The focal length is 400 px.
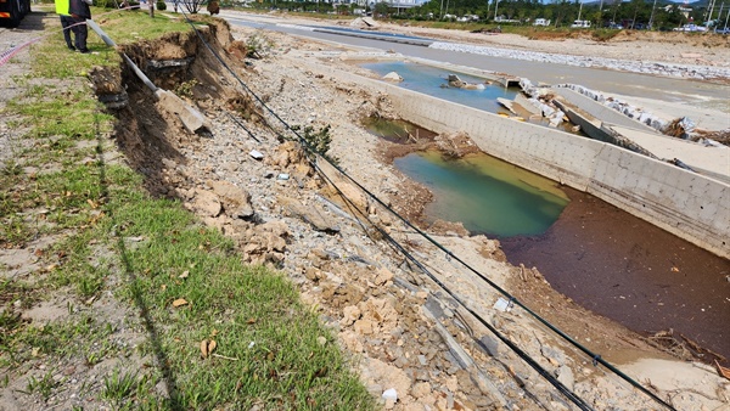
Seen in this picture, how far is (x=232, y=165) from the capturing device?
1052 cm

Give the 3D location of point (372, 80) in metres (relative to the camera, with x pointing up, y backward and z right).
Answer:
(8.89, -28.86, 0.56)

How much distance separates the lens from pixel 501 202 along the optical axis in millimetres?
16641

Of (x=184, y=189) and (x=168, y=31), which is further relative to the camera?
(x=168, y=31)

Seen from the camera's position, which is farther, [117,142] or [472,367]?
[117,142]

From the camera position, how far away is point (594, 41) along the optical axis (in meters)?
62.3

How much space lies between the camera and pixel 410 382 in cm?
461

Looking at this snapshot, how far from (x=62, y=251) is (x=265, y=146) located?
894 centimetres

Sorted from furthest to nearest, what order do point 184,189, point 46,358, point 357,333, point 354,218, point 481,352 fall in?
point 354,218, point 184,189, point 481,352, point 357,333, point 46,358

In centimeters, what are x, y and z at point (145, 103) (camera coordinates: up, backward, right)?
(273, -1090, -591)

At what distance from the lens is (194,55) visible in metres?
15.5

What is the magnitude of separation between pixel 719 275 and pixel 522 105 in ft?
57.0

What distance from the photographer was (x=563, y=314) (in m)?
9.88

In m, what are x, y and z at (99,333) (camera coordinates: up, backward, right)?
(-1.21, -3.80, -2.50)

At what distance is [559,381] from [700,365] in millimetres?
4196

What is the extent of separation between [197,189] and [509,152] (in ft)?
53.7

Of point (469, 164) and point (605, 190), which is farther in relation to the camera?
point (469, 164)

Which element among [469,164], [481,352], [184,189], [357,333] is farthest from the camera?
[469,164]

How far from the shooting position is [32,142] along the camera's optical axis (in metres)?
6.46

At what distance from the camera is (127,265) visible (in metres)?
4.64

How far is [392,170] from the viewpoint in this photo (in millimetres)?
17828

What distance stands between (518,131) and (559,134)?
1.95 m

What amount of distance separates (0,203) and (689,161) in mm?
19495
